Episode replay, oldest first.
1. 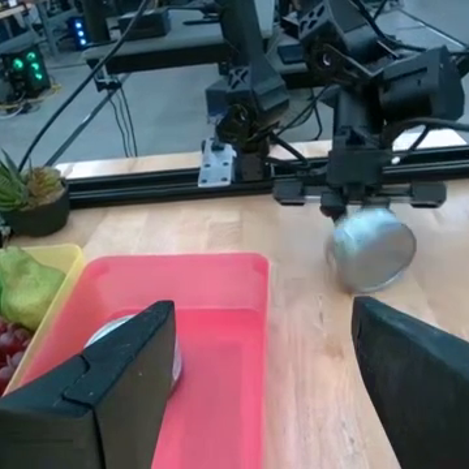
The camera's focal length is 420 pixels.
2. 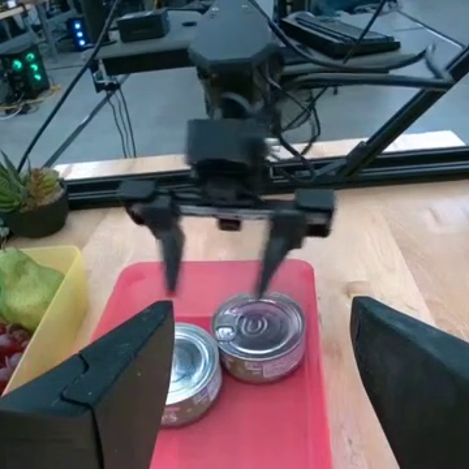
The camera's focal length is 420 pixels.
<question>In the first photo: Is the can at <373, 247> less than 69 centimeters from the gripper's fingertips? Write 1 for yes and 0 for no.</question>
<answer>1</answer>
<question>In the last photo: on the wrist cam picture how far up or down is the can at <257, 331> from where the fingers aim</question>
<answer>Approximately 14.8 centimeters down.</answer>
